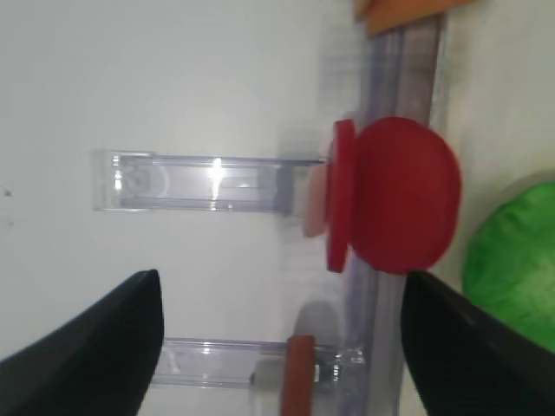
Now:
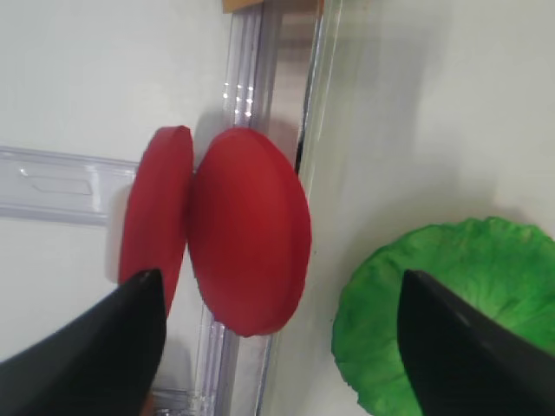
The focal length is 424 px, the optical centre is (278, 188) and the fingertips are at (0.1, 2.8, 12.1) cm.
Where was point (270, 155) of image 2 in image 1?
[426, 133]
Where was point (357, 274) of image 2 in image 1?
[481, 229]
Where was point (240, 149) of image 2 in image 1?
[395, 132]
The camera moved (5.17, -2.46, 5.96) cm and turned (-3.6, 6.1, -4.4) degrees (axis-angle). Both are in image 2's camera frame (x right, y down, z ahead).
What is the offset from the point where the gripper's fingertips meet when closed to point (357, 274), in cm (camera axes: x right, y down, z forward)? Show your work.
Same point in image 1: (481, 229)
Lens distortion: small
With the camera's turn undone = (481, 229) rotated by (3.6, -6.1, 4.4) degrees = (425, 214)
Disparity in x = 425 - 357 = 68 px
Pixels from centre = 425 - 278 = 147 px
Depth = (focal length × move right - pixels from centre × move ahead) / disparity = (424 × 5.17 - 147 × 5.96) / 68 = (2192.08 - 876.12) / 68 = 1315.96 / 68 = 19.4 cm
Right of the camera = (x - centre x) × depth / focal length = (357 - 278) × 19.4 / 424 = 3.6 cm
Down from the camera = (y - centre y) × depth / focal length = (274 - 188) × 19.4 / 424 = 3.9 cm
From the fingertips = (right, down, depth) - fingertips = (3.6, 3.9, 19.4) - (0.1, 2.8, 12.1) = (3.5, 1.1, 7.3) cm
Between the fingers? no
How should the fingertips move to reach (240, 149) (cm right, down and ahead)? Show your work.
Same point in image 1: (395, 132)
Lens distortion: small
With the camera's turn undone = (395, 132) rotated by (3.6, -6.1, 4.4) degrees = (353, 114)
Disparity in x = 353 - 240 = 113 px
Pixels from centre = 353 - 278 = 75 px
Depth = (focal length × move right - pixels from centre × move ahead) / disparity = (424 × 5.17 - 75 × 5.96) / 113 = (2192.08 - 447) / 113 = 1745.08 / 113 = 15.4 cm
Right of the camera = (x - centre x) × depth / focal length = (240 - 278) × 15.4 / 424 = -1.4 cm
Down from the camera = (y - centre y) × depth / focal length = (149 - 188) × 15.4 / 424 = -1.4 cm
From the fingertips = (right, down, depth) - fingertips = (-1.4, -1.4, 15.4) - (0.1, 2.8, 12.1) = (-1.5, -4.2, 3.3) cm
Between the fingers? no
